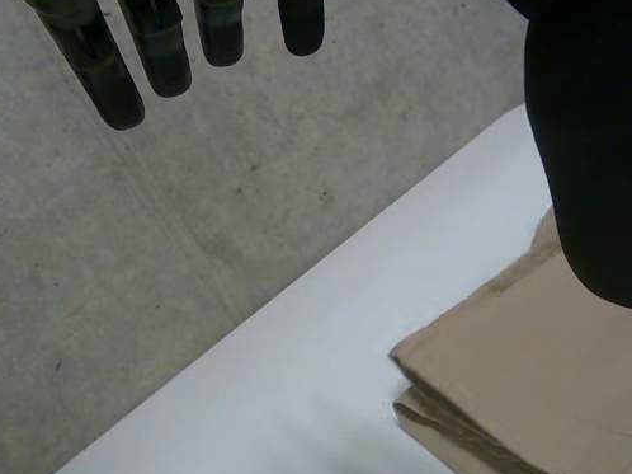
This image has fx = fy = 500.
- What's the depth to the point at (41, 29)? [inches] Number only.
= 23.0
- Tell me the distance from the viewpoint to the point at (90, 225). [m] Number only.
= 0.605
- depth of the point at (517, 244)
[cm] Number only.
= 44.8
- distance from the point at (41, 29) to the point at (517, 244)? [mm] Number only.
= 581
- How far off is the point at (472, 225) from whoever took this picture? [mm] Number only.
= 540
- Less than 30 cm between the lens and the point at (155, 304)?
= No.
